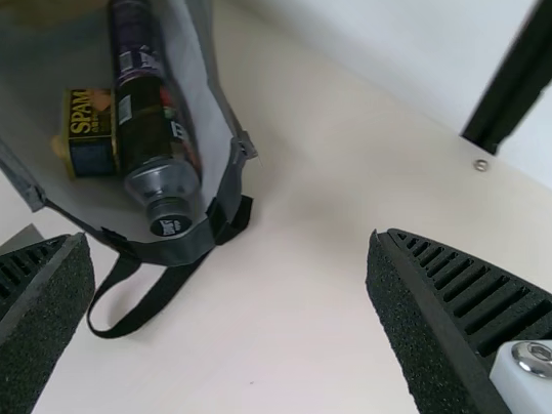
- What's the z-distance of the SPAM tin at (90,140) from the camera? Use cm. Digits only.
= 38.3
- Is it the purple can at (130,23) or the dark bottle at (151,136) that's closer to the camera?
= dark bottle
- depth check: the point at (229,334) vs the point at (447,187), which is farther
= point at (447,187)
